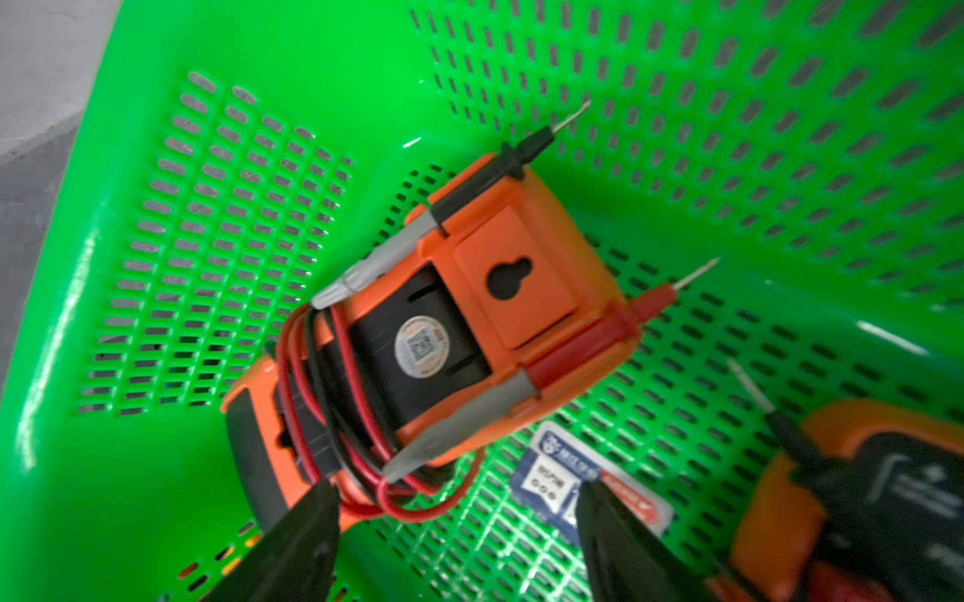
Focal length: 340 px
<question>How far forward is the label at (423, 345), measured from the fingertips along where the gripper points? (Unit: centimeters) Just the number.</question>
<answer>2.9</answer>
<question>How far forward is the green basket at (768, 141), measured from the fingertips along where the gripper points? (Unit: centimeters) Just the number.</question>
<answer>4.1</answer>
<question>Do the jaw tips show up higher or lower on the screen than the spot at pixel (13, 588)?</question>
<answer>Higher</answer>
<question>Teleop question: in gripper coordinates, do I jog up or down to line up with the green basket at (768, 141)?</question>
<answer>up</answer>
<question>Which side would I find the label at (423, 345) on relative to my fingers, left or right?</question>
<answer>left</answer>
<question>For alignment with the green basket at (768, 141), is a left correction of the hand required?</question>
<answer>No</answer>
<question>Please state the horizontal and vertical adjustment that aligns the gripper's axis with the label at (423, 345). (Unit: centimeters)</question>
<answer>1.4 left / 2.7 up</answer>
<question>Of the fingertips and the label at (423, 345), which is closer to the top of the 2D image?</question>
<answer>The label at (423, 345)</answer>
